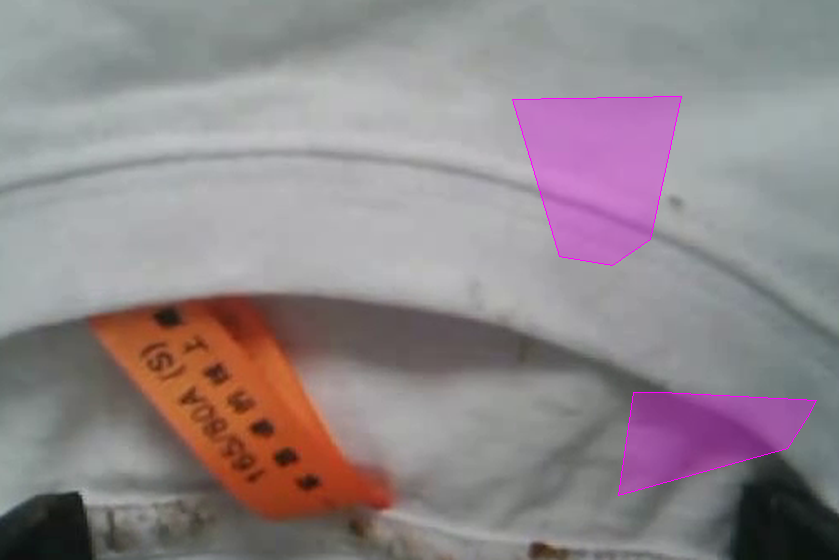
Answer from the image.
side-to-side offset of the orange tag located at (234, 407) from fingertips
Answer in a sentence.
Laterally, the orange tag located at (234, 407) lies away from the gripper tips by 2.4 centimeters left.

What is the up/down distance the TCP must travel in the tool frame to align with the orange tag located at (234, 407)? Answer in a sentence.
In the wrist camera image, the vertical offset of the orange tag located at (234, 407) from the gripper's pointing line is 2.5 centimeters up.

